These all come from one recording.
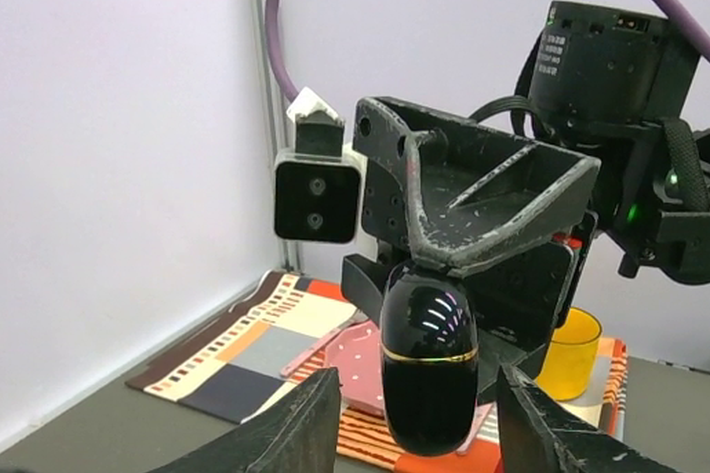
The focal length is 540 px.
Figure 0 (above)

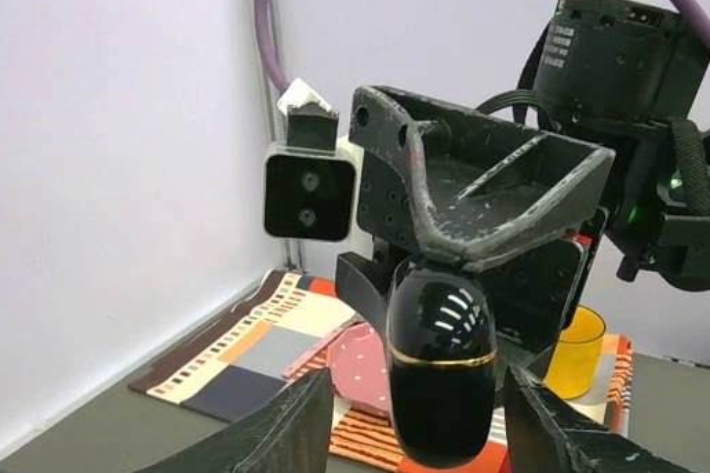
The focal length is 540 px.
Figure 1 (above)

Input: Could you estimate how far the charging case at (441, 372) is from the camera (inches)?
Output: About 4.2 inches.
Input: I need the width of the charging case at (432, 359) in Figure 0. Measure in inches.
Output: About 0.9 inches.
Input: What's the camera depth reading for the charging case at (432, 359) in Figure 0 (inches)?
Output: About 4.7 inches.
